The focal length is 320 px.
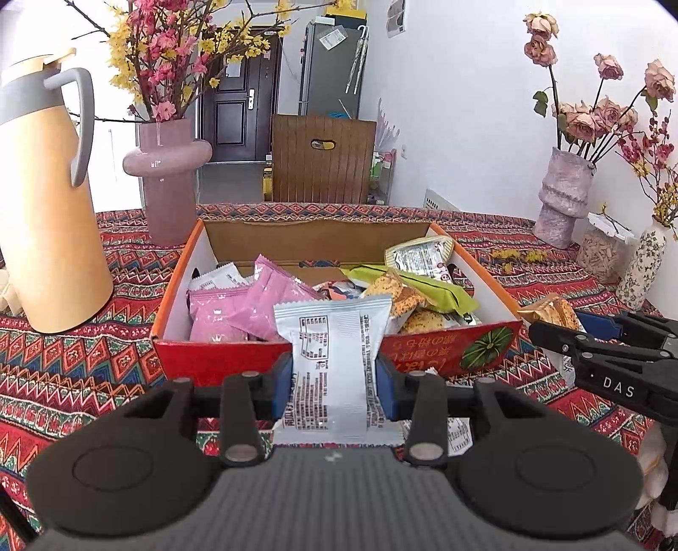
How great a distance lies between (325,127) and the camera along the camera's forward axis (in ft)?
3.62

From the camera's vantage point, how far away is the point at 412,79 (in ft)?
5.35

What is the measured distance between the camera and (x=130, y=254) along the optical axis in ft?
1.39

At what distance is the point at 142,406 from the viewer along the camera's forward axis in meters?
0.07

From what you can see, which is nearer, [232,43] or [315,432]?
[315,432]

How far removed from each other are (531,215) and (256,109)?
4.29m

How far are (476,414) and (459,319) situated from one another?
200mm

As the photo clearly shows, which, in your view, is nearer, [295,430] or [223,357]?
[295,430]

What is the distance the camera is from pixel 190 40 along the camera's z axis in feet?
0.86

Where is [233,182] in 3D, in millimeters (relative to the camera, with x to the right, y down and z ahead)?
(-1173, -1162, 3421)

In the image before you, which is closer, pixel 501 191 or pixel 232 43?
pixel 232 43

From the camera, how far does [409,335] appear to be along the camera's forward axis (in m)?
0.23

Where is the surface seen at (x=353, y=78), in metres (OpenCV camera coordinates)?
(0.175, -1.943, 2.566)

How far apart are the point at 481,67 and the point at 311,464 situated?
4.878 ft

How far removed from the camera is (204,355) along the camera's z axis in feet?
0.68

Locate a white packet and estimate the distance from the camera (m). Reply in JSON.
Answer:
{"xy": [333, 364], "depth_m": 0.145}

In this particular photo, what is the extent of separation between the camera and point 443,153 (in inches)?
55.97

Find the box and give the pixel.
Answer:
(263, 364)

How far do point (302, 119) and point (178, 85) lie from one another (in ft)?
2.70
